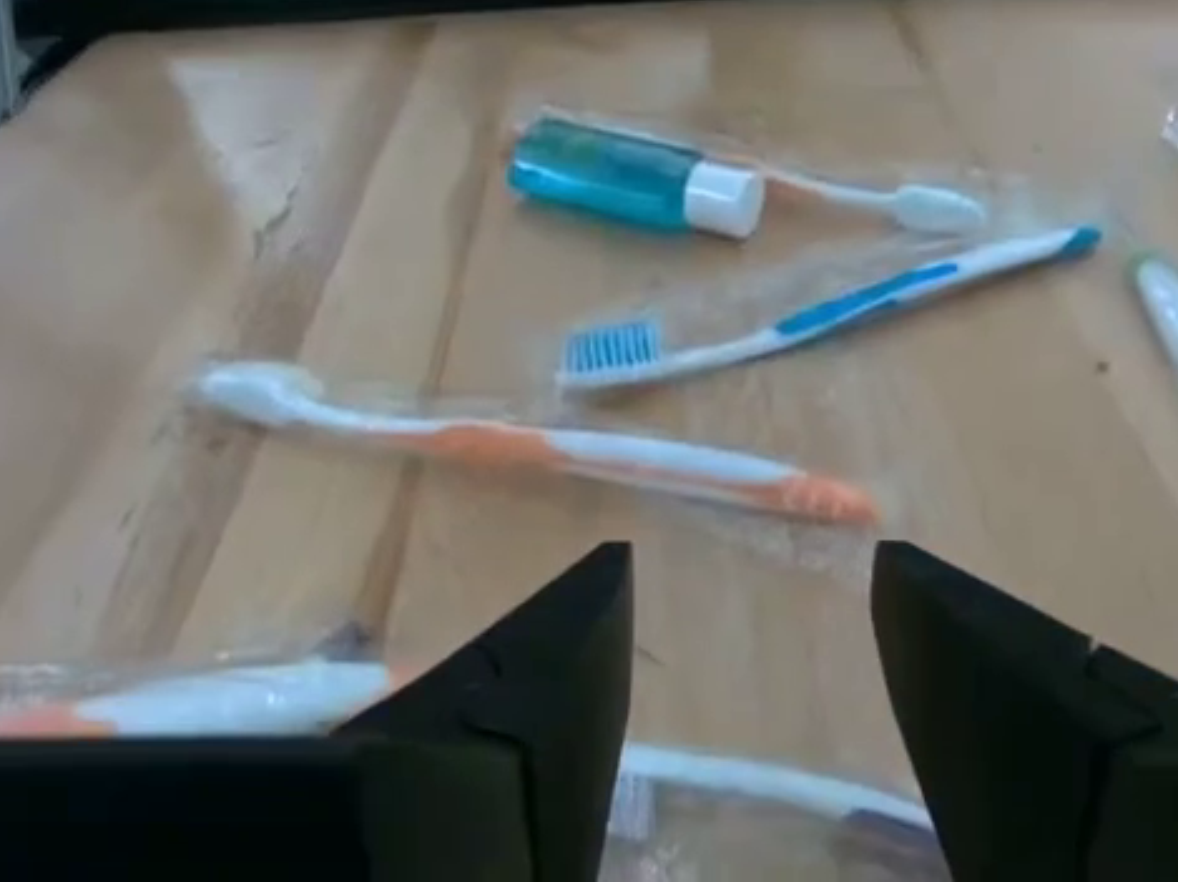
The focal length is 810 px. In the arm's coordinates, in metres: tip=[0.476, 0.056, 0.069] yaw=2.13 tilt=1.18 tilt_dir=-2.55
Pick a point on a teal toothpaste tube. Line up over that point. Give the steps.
Teal toothpaste tube: at (629, 177)
Going straight down, the gripper lands at: (755, 772)
Offset right in the picture: about -0.029 m
Offset up in the picture: about 0.197 m
Picture right, in the arm's axes = (cos(yaw), sin(yaw)) = (cos(2.13), sin(2.13)) = (-0.531, 0.848)
Picture up, in the arm's axes = (-sin(yaw), cos(yaw)) = (-0.848, -0.531)
Move = offset right * picture right + offset up * picture up = -0.029 * (-0.531, 0.848) + 0.197 * (-0.848, -0.531) = (-0.152, -0.129) m
Goal = tip + move = (0.476, 0.056) + (-0.152, -0.129) = (0.324, -0.073) m
Length of the move = sqrt((-0.152)^2 + (-0.129)^2) = 0.199 m
Already lined up (within 0.02 m)? 0.199 >= 0.02, so no
